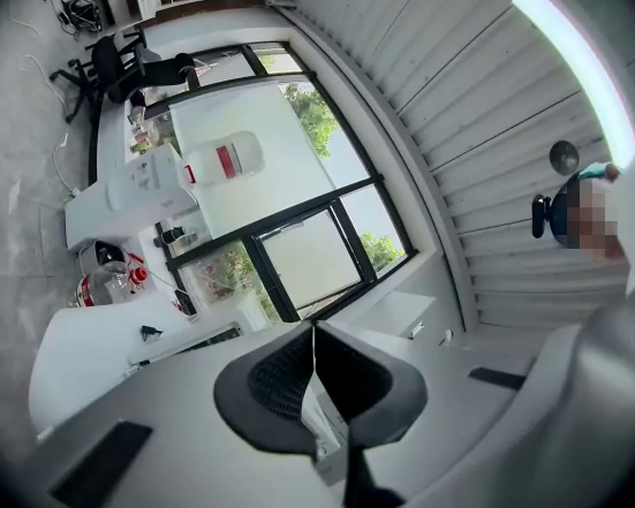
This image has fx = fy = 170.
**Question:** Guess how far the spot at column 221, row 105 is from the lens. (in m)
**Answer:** 1.35m

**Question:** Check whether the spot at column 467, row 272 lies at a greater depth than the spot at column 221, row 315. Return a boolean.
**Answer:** True

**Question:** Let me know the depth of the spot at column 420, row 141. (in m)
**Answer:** 1.48m

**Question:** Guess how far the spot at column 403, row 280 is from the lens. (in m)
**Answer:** 1.45m

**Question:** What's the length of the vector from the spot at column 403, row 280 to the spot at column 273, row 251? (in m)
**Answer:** 1.20m

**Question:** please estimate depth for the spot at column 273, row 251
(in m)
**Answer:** 1.58m

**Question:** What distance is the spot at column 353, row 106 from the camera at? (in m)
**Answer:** 1.57m

